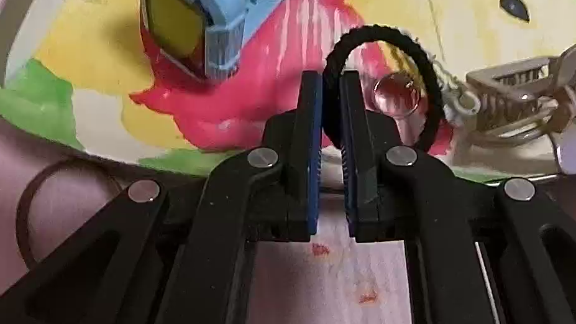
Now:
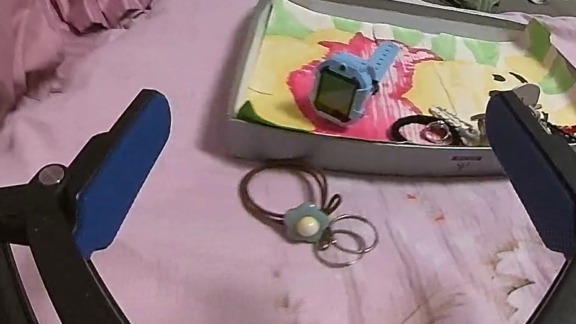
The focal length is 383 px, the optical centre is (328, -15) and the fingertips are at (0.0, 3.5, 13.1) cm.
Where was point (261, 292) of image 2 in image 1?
out of view
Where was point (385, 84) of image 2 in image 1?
out of view
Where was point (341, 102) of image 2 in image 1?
[188, 44]
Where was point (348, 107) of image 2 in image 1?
[200, 56]
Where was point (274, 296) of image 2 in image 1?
out of view
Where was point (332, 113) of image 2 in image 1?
[181, 59]
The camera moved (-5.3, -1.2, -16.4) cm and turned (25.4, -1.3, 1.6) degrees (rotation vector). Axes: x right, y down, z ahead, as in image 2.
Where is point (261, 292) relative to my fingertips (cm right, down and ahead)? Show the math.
In image 1: out of view, so can't triangulate
Estimated depth ~ 13.6 cm
Right of the camera ~ -3.2 cm
Down from the camera ~ 14.6 cm
From the fingertips = (right, down, depth) - fingertips = (-3.2, 14.6, 13.6) - (0.0, 3.5, 13.1) = (-3.2, 11.1, 0.5) cm
Between the fingers? no
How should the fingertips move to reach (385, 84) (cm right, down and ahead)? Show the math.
In image 1: out of view, so can't triangulate
Estimated depth ~ 34.3 cm
Right of the camera ~ 5.3 cm
Down from the camera ~ 9.2 cm
From the fingertips = (right, down, depth) - fingertips = (5.3, 9.2, 34.3) - (0.0, 3.5, 13.1) = (5.3, 5.7, 21.2) cm
Between the fingers? no
